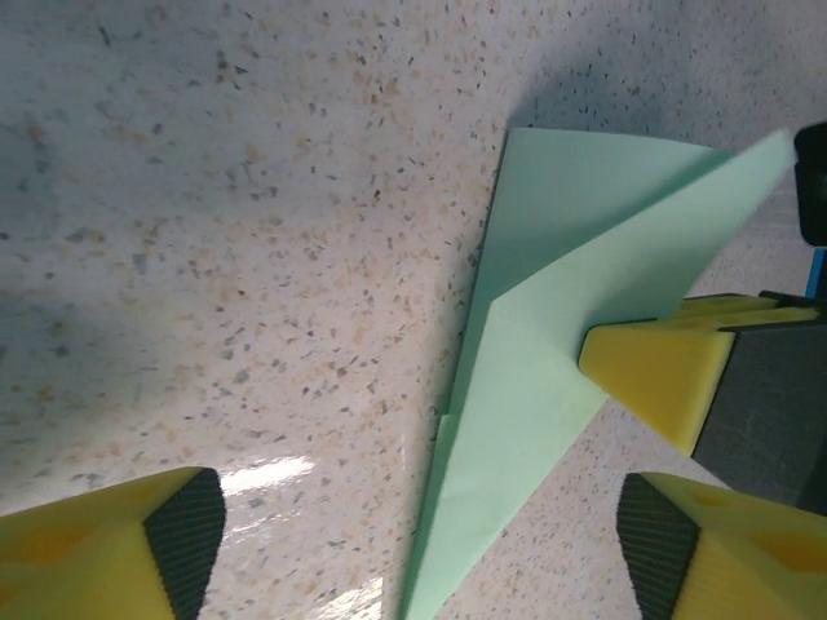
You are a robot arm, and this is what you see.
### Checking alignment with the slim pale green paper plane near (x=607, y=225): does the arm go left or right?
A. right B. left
A

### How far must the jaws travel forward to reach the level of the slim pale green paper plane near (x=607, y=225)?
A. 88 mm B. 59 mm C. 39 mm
A

